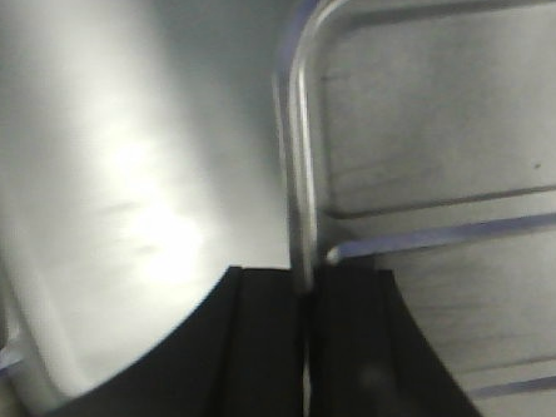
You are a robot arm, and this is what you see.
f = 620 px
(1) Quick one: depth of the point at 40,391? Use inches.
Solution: It's roughly 12.5 in from the lens.
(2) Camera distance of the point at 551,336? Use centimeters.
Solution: Depth: 13.4 cm.
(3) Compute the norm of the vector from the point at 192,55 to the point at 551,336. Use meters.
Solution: About 0.210 m apart.
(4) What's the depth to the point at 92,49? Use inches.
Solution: Depth: 11.6 in.
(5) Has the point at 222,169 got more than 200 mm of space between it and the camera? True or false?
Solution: true
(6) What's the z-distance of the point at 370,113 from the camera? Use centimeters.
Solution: Approximately 11.6 cm.
